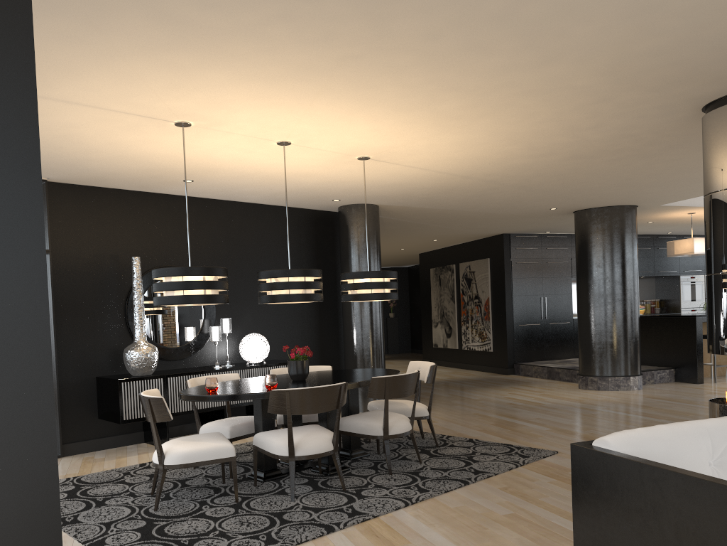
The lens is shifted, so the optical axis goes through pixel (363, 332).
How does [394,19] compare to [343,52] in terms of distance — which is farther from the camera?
[343,52]

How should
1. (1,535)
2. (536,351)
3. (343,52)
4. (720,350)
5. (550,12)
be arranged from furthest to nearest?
(536,351), (720,350), (343,52), (550,12), (1,535)

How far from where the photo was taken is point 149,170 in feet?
19.5

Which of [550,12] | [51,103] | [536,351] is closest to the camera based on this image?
[550,12]

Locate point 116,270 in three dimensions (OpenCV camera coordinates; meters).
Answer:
(-2.62, -0.66, 6.64)

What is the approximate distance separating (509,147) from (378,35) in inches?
106

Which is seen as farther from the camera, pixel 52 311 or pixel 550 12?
pixel 52 311

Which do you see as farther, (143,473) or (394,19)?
(143,473)

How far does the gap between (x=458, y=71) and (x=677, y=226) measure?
32.8 ft

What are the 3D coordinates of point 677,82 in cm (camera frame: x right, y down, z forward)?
(207, -165, 414)

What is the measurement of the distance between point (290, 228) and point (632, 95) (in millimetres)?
4770

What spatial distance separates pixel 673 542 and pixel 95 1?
317 cm

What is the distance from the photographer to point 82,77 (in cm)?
364

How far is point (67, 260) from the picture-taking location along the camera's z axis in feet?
20.7

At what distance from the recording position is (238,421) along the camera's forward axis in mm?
5259

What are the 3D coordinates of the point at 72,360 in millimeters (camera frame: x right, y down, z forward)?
(-2938, 279, 6334)

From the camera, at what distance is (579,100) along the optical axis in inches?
174

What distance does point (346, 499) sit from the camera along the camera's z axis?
4.36m

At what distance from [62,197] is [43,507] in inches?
225

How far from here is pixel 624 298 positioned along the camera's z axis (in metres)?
9.27

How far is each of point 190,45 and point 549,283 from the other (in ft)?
33.6

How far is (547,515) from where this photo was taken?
153 inches

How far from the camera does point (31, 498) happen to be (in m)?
1.33
